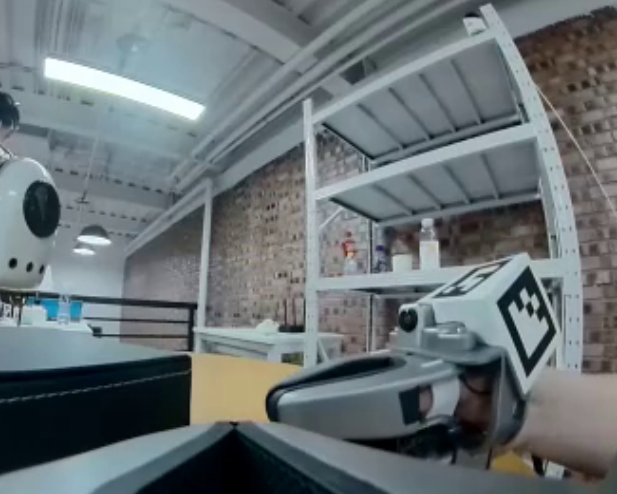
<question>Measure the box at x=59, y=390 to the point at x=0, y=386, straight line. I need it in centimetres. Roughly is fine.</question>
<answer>approximately 4 cm</answer>
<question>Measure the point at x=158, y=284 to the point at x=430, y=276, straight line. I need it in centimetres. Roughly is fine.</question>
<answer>approximately 442 cm</answer>
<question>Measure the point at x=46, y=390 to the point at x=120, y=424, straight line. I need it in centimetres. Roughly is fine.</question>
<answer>approximately 6 cm</answer>
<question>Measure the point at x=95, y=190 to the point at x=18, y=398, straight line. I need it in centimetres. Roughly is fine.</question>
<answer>approximately 502 cm</answer>
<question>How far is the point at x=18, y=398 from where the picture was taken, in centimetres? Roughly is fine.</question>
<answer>approximately 9 cm</answer>
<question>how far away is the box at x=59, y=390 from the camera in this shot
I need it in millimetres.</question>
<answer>approximately 111 mm</answer>
